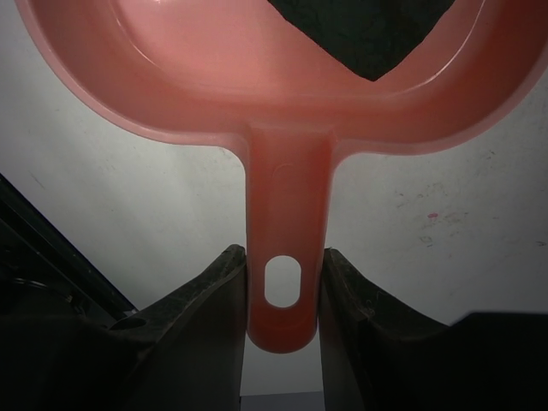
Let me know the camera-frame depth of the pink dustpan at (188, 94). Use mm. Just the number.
130
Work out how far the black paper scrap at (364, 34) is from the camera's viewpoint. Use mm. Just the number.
102
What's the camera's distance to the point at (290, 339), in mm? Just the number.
133
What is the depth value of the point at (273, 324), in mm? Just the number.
133
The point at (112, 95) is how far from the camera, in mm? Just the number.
112
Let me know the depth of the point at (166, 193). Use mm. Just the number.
200
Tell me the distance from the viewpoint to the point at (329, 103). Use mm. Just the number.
130
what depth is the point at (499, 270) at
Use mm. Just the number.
233
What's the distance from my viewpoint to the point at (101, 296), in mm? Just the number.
272
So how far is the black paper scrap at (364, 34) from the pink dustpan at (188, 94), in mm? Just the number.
62
